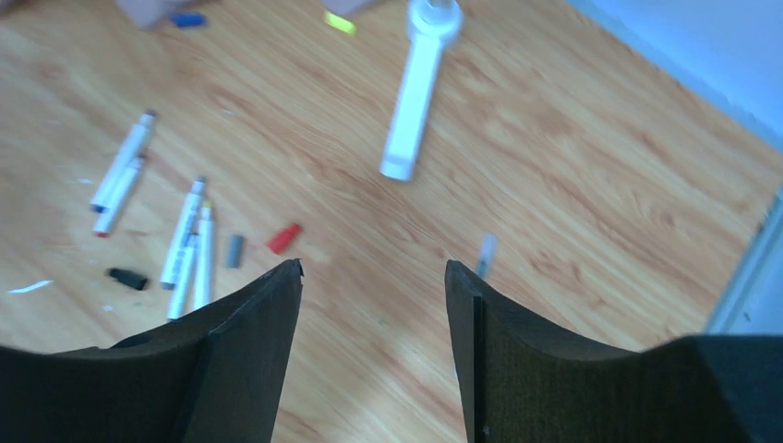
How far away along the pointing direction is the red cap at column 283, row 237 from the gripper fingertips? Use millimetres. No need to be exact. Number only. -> 148
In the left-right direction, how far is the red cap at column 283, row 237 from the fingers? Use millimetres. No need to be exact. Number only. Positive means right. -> -93
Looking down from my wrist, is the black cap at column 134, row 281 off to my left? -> Yep
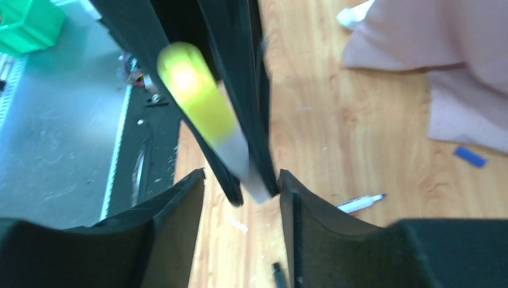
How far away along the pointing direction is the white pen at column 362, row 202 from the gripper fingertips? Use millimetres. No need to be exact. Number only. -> 68
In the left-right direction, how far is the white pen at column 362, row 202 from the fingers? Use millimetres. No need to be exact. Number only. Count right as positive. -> 143
